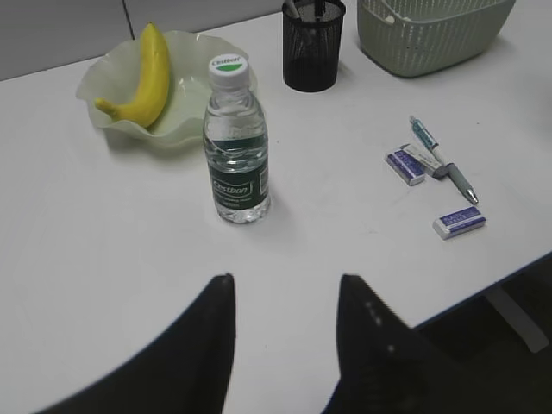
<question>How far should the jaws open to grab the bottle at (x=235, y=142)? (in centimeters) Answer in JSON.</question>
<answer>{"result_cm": 5.6}</answer>
